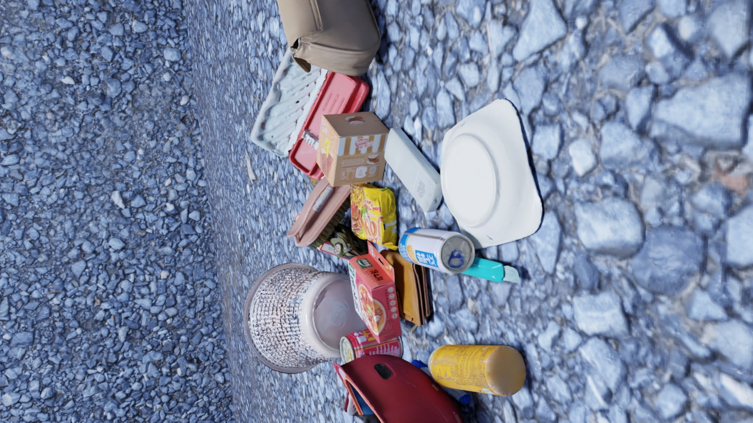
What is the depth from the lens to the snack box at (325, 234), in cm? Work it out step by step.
Opposite edges: (338, 211), (338, 257)
Physical size parallel to the image plane ~ 9.3 cm
Size in the image = 257 - 211 = 46 px
Focal length ~ 540 px
Distance = focal length * physical size / size in the image = 540 * 9.3 / 46 = 109.2 cm
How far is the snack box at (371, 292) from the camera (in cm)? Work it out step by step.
Opposite edges: (368, 242), (384, 342)
Physical size parallel to the image plane ~ 16.7 cm
Size in the image = sqrt((384 - 368)**2 + (342 - 242)**2) = 101 px
Distance = focal length * physical size / size in the image = 540 * 16.7 / 101 = 89.3 cm
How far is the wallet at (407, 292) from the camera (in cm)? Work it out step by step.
Opposite edges: (397, 252), (420, 326)
Physical size parallel to the image plane ~ 12.5 cm
Size in the image = sqrt((420 - 397)**2 + (326 - 252)**2) = 77 px
Distance = focal length * physical size / size in the image = 540 * 12.5 / 77 = 87.7 cm
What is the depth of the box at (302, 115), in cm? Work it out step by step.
Opposite edges: (356, 76), (306, 175)
Physical size parallel to the image plane ~ 19.3 cm
Size in the image = sqrt((356 - 306)**2 + (175 - 76)**2) = 111 px
Distance = focal length * physical size / size in the image = 540 * 19.3 / 111 = 93.9 cm
